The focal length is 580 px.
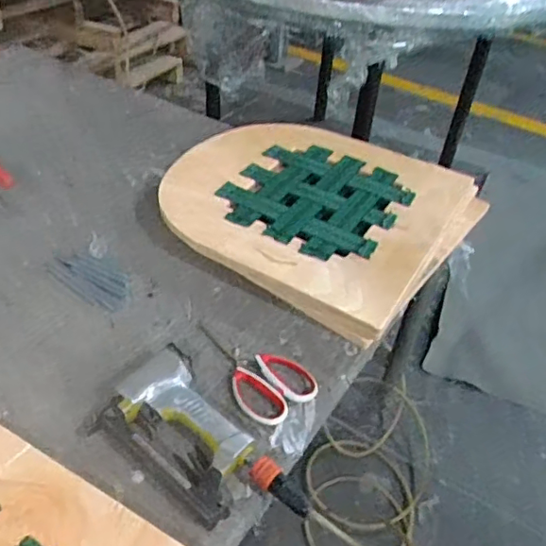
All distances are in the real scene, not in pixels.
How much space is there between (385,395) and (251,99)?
4.871 ft

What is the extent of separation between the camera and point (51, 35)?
7.224 feet

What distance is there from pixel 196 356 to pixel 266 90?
179.6cm

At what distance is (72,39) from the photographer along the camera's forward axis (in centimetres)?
225.7

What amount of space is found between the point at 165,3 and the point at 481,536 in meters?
2.29

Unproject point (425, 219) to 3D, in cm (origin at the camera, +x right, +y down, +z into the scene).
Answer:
(25.0, -8.7, 94.9)

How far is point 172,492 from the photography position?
1.992ft

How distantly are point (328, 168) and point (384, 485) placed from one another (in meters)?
0.66

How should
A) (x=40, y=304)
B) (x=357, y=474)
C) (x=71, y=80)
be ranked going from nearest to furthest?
(x=40, y=304)
(x=357, y=474)
(x=71, y=80)

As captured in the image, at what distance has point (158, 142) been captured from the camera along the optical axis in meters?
1.17

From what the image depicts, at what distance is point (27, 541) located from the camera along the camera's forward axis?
0.55m

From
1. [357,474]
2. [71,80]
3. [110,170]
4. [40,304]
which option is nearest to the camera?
[40,304]

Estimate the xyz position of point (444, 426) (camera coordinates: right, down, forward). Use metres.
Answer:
(0.382, 0.342, 1.290)

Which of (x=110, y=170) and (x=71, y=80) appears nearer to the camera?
(x=110, y=170)

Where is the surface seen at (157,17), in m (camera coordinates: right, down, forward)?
(-0.497, -1.096, 2.486)

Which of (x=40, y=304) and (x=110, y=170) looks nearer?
(x=40, y=304)

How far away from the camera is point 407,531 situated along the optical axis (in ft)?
3.75

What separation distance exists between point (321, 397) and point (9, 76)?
3.494 ft

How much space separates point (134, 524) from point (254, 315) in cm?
33.2

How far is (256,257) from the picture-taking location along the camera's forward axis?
846mm

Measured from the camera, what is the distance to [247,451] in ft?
2.09

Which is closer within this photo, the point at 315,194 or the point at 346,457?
the point at 315,194

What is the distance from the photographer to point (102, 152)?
1141 mm
